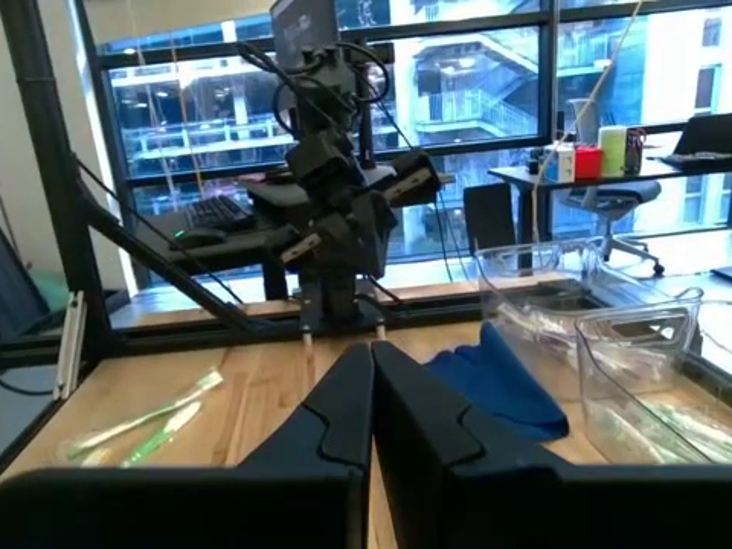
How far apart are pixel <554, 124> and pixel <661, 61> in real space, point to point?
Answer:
0.88 m
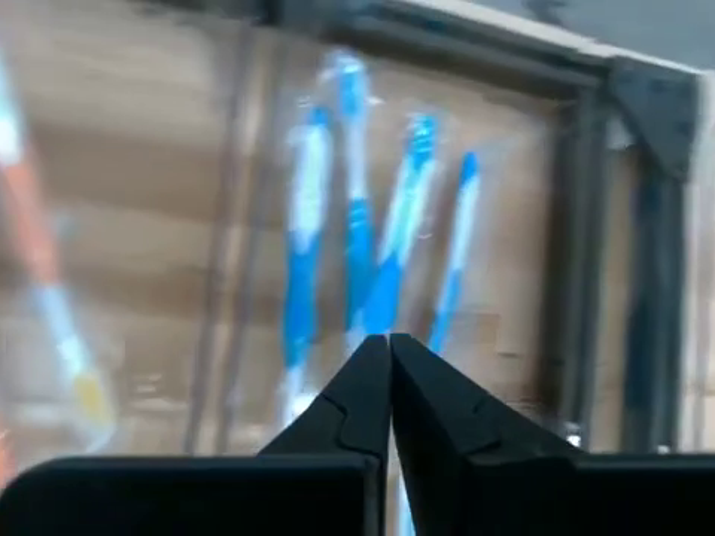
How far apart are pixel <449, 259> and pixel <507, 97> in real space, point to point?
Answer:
0.09 m
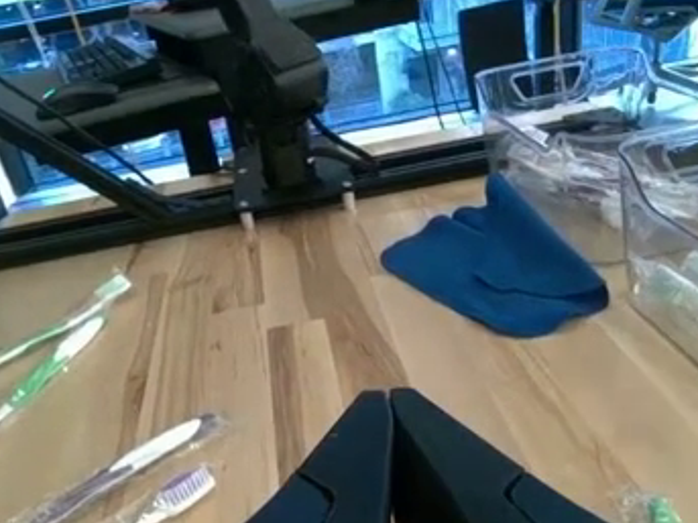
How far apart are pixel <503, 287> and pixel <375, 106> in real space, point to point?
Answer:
3.30 m
